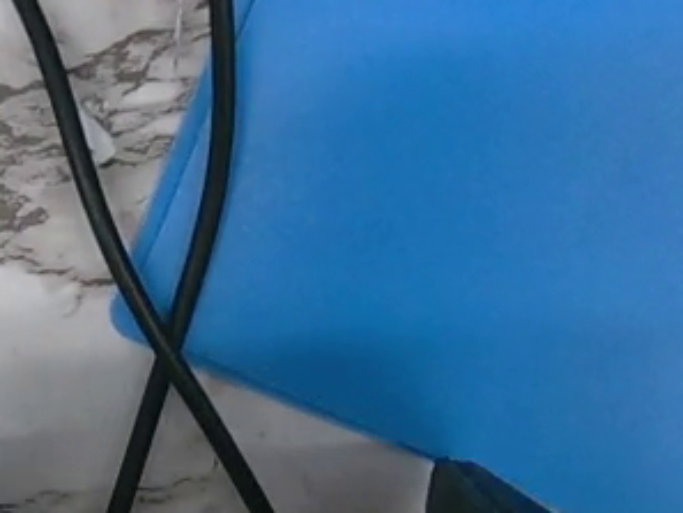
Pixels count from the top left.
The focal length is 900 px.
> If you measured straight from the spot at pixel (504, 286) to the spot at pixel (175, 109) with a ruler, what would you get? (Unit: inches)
Best guess: 2.4 inches.
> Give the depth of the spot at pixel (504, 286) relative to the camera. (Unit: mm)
The spot at pixel (504, 286) sits about 153 millimeters away.
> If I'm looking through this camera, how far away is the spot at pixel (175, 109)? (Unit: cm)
14.9 centimeters.
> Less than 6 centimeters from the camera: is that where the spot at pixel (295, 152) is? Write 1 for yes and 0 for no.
0
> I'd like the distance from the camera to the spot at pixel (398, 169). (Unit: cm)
I'd say 15.0 centimeters.
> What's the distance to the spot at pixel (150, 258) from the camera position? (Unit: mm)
The depth is 147 millimeters.
